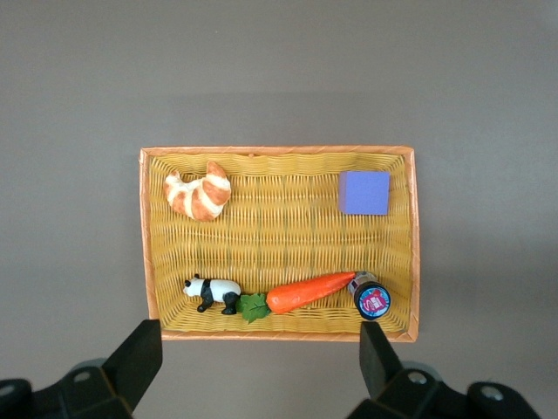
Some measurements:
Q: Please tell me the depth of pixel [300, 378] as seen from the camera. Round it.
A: 56 cm.
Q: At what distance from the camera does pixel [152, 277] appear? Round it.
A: 49 cm.
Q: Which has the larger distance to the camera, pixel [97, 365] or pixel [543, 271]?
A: Pixel [543, 271].
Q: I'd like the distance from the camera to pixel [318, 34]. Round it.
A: 53 cm.
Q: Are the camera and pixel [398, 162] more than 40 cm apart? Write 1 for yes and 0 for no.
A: 1
